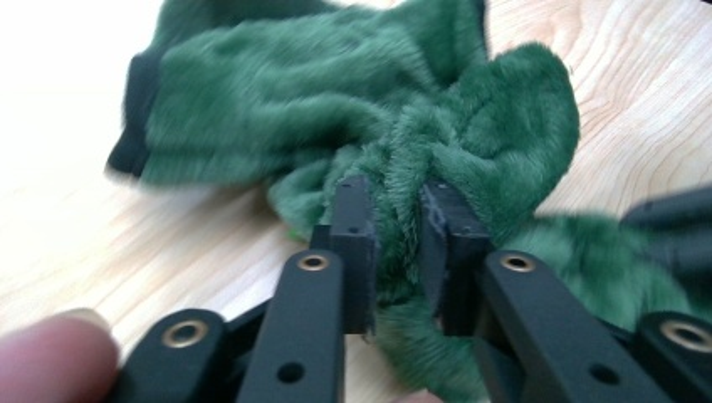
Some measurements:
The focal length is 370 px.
does the green cloth at x=361, y=108 exceed 200 mm in distance from the camera
No.
Could you estimate how far the spot at pixel x=440, y=113 is from the camera? Tell me briefly.
Maybe 126 mm.
Farther one, the spot at pixel x=205, y=382 or the spot at pixel x=294, y=224? Answer in a sentence.
The spot at pixel x=294, y=224 is further.
what is distance of the spot at pixel x=162, y=153 to the camera
Tell me briefly.
129 mm from the camera.
For the log: distance between the green cloth at x=361, y=108 and the spot at pixel x=294, y=224? Tell me briefly.
About 48 mm, straight-line.
From the camera's point of view, is the spot at pixel x=9, y=187 or the spot at pixel x=481, y=153 farther away? Tell me briefly.
Probably the spot at pixel x=9, y=187.
Compute the depth of the spot at pixel x=378, y=135 in camera coordinates. Tell me briefly.
Maybe 132 mm.
What's the spatial distance between the spot at pixel x=205, y=382 and the spot at pixel x=378, y=135? Tell me briefly.
roughly 99 mm
